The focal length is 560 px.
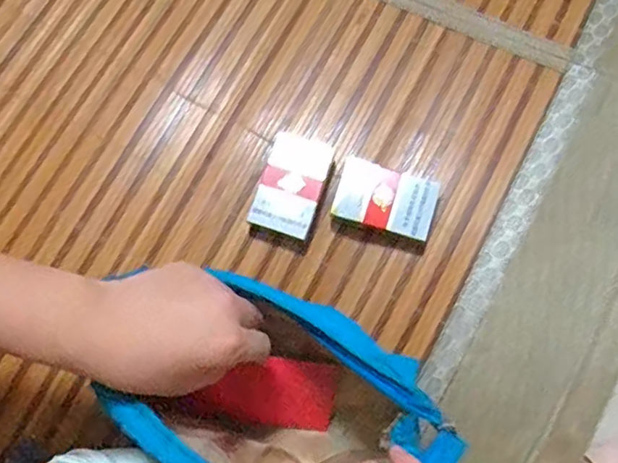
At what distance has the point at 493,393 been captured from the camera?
482mm

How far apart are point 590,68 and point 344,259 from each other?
290mm

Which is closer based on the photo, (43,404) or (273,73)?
(43,404)

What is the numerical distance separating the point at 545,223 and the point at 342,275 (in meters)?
0.18

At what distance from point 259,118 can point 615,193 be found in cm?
33.0

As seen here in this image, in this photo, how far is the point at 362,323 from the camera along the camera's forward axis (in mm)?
490

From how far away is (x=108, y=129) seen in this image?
520mm

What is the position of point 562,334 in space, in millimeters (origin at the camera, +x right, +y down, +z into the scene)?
(220, 89, 488)

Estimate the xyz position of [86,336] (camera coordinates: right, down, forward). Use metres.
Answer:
(-0.121, 0.057, 0.307)

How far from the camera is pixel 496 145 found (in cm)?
51.3

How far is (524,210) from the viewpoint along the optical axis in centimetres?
49.7

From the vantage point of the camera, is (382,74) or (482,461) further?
(382,74)

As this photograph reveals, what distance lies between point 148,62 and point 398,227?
285 mm

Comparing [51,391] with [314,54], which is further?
[314,54]

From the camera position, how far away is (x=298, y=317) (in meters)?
0.36

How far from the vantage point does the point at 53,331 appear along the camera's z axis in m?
0.30

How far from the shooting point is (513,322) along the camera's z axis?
48.8cm

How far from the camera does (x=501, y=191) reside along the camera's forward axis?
503 millimetres

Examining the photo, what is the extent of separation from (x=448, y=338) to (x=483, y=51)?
0.27 metres

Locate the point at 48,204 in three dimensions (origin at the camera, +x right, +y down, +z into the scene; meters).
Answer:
(-0.231, -0.024, 0.499)

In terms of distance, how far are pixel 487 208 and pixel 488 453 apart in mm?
210
